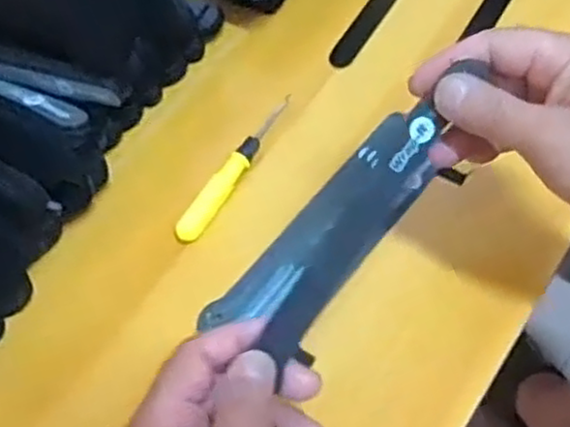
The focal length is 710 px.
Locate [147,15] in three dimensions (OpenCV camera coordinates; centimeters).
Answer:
(-9.2, -13.5, 49.8)

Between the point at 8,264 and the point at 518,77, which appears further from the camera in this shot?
the point at 8,264

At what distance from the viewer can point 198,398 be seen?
33.7 cm

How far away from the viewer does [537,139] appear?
0.307 meters

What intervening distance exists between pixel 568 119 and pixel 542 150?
0.059 feet

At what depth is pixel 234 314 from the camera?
0.459 metres

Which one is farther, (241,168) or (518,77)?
(241,168)

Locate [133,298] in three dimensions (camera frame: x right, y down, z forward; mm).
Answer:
(-112, 63, 567)

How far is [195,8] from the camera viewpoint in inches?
20.99

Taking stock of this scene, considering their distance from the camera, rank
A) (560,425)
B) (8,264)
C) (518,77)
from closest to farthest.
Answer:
(518,77)
(8,264)
(560,425)

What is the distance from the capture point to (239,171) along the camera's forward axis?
0.498 meters

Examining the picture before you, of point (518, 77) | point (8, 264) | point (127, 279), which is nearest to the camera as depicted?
point (518, 77)

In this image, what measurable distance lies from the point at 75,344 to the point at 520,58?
0.369 meters

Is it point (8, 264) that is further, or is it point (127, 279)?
point (127, 279)

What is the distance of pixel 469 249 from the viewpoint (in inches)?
19.68

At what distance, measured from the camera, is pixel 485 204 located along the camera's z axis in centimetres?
49.1

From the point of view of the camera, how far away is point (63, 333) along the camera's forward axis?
1.738 feet

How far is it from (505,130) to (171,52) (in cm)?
28.7

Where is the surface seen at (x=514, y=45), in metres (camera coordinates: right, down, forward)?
(0.108, -0.079, 0.321)

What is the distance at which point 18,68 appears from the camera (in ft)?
1.660

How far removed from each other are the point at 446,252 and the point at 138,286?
23.5cm

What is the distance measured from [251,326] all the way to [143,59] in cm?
23.4

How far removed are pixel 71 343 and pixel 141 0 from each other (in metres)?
0.242
